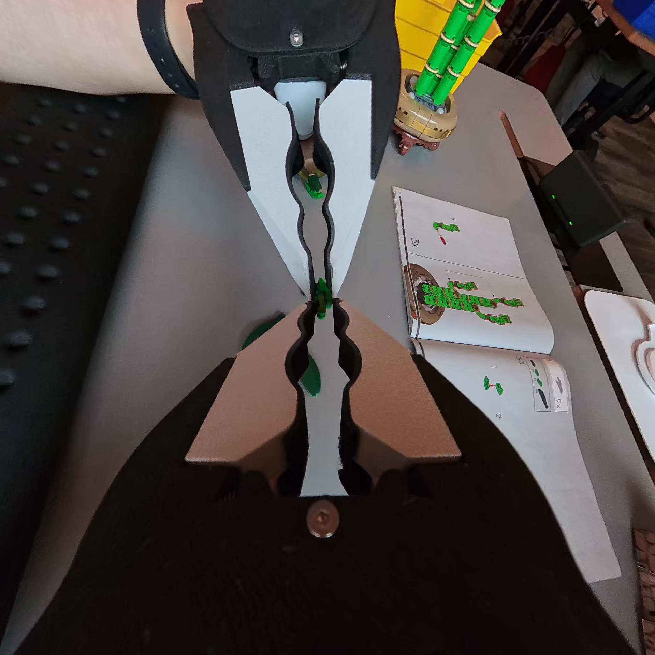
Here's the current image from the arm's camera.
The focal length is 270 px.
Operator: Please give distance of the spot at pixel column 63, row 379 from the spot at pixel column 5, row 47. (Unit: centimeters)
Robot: 23.7 centimetres
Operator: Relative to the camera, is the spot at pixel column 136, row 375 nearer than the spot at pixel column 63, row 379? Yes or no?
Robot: no
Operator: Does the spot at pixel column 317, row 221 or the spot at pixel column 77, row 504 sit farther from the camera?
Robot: the spot at pixel column 317, row 221
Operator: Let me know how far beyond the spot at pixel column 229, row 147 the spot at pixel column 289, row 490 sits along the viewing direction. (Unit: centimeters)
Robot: 5.5 centimetres
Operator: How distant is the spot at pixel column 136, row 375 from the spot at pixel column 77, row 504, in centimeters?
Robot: 7.3 centimetres
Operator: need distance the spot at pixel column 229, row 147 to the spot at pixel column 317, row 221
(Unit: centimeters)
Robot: 15.6 centimetres
